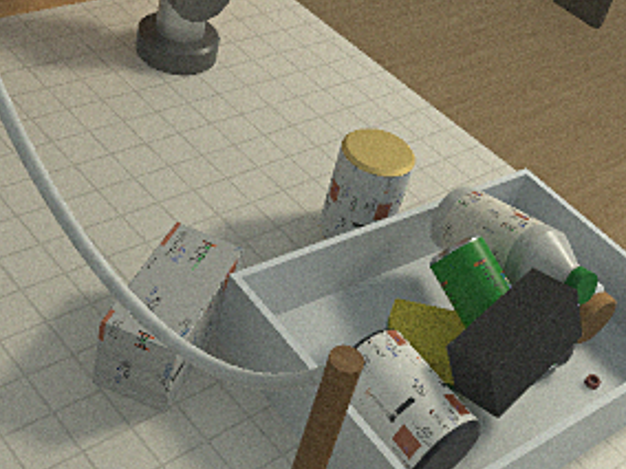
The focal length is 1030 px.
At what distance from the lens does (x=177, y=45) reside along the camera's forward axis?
1195 mm

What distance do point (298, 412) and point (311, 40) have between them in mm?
634

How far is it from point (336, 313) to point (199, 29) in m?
0.421

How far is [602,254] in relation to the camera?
40.51 inches

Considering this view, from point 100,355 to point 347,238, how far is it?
24.4 cm

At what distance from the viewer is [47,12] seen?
125.3cm

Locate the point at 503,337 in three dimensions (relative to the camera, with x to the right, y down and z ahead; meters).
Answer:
(0.152, 0.082, 0.823)

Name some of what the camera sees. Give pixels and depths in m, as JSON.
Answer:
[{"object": "can", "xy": [367, 181], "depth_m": 0.976}, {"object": "box", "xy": [181, 302], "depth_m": 0.840}]

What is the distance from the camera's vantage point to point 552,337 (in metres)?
0.845

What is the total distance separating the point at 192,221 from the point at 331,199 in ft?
0.455

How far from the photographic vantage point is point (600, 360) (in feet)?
3.270

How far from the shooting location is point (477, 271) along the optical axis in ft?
2.872

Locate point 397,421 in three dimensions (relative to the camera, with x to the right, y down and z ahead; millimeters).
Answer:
(66, 144, 808)

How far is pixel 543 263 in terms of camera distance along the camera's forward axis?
35.10 inches

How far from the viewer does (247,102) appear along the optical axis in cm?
120.1
